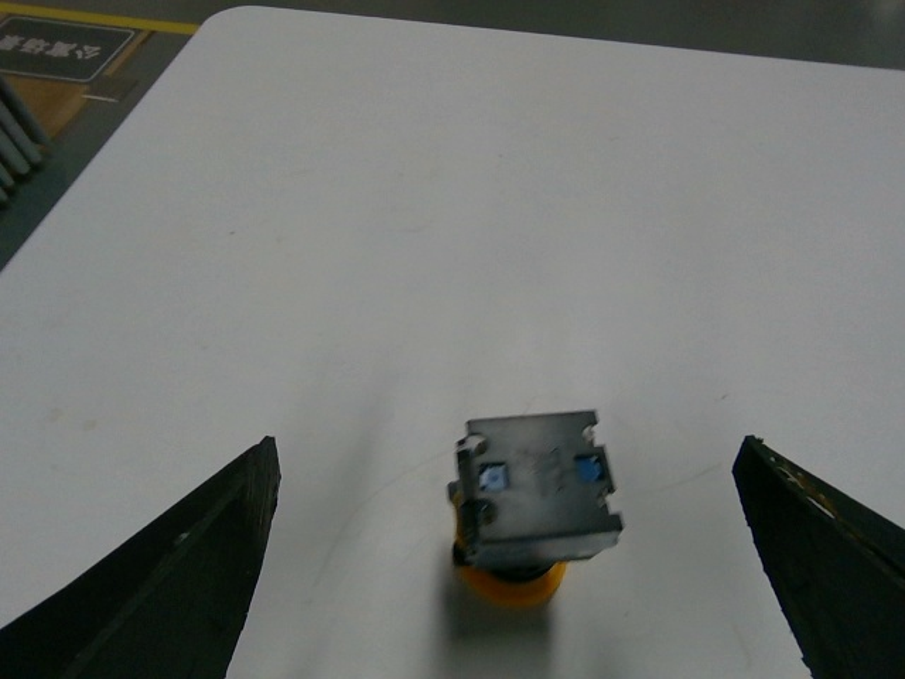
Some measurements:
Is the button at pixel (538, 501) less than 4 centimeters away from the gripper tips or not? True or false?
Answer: true
